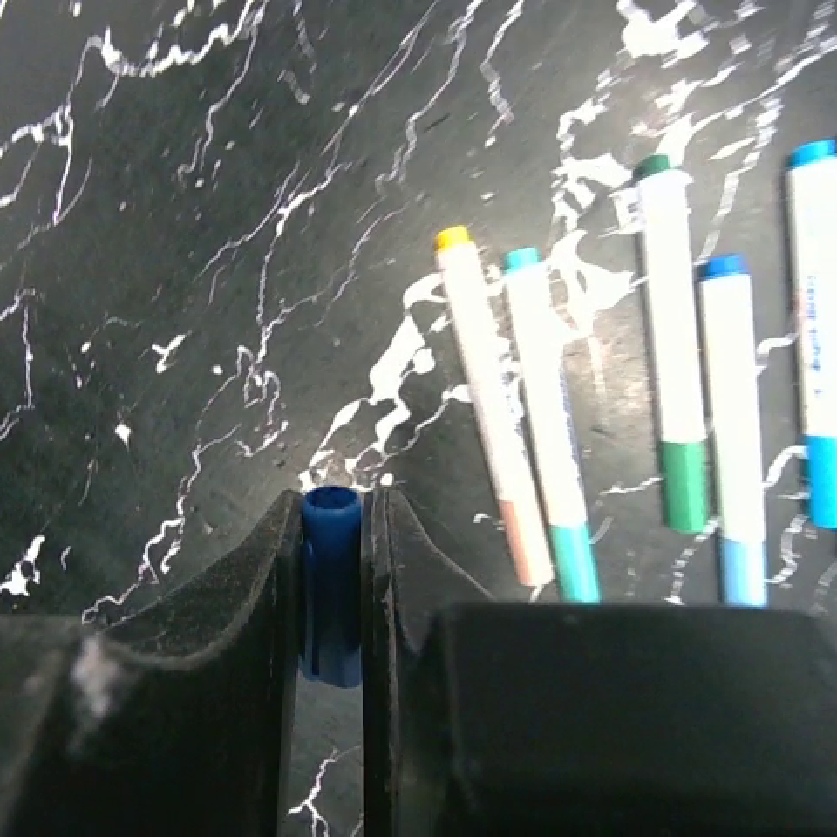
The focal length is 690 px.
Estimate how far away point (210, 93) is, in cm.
23.7
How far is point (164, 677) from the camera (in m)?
0.042
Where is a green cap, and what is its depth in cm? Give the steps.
Position in the image: (682, 457)
Opposite edges: (682, 444), (688, 533)
Span in the image = sqrt((688 - 682)^2 + (533 - 444)^2) = 89 px
Physical span: about 2.9 cm
Distance = focal length * physical span / span in the image = 690 * 2.9 / 89 = 22.5 cm
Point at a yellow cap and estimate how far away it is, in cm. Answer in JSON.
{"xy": [450, 236], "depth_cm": 22.5}
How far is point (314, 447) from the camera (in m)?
0.244
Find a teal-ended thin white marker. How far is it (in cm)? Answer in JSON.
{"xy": [539, 344], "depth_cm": 22.5}
